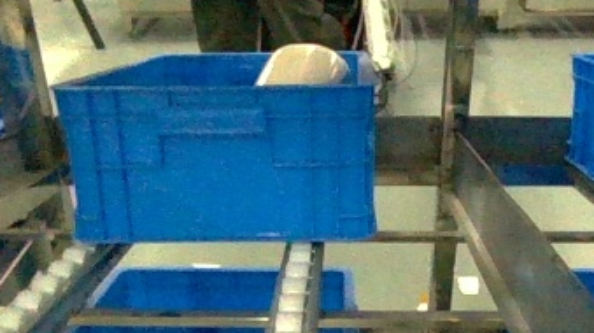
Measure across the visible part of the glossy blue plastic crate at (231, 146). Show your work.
True span ≈ 30.2 cm
Edges: (69, 149), (374, 145)
Apparent span = √((374 - 69)² + (149 - 145)²) = 305 px
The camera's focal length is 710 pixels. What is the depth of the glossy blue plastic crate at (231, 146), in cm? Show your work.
Distance from the camera = focal length × true span / apparent span = 710 × 30.2 / 305 = 70.3 cm
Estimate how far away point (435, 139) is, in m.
1.123
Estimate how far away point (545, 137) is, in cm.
111.0
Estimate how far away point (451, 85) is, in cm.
108.7
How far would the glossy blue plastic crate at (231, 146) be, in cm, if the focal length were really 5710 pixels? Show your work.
Distance from the camera = focal length × true span / apparent span = 5710 × 30.2 / 305 = 565.4 cm
